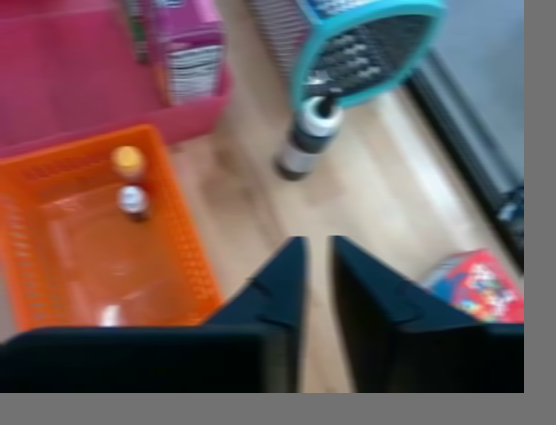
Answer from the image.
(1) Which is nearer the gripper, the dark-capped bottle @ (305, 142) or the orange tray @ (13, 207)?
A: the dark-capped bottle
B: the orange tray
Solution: A
